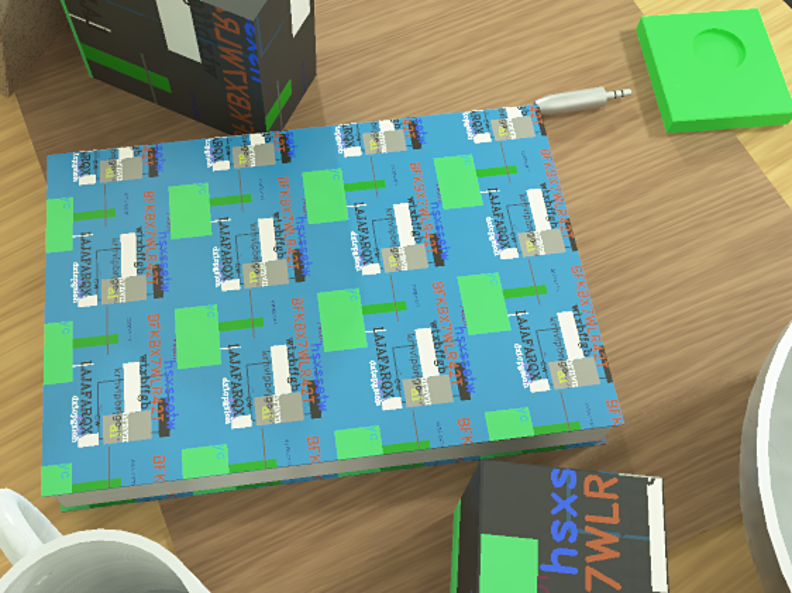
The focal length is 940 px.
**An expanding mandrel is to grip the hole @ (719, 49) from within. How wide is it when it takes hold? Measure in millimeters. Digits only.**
26

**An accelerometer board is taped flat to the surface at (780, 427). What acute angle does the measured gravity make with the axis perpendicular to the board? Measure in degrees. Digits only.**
47

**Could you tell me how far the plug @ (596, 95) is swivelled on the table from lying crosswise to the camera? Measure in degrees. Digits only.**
12

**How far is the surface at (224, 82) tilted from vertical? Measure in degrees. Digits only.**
0

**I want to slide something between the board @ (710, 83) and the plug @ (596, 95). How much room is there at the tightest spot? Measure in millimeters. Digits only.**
13

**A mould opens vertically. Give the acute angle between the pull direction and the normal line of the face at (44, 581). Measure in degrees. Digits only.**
90

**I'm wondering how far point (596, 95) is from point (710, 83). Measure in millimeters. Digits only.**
55

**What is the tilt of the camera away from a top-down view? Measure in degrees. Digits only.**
24

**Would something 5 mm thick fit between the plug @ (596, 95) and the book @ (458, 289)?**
yes

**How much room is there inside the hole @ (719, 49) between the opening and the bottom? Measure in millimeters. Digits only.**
3

